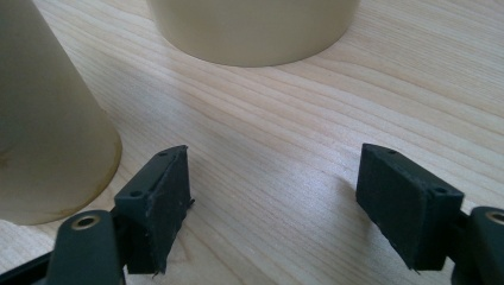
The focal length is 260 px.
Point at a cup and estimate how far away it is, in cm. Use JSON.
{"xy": [241, 32], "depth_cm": 12.4}
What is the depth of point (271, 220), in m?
0.102
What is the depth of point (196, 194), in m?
0.108
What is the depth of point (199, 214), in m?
0.104
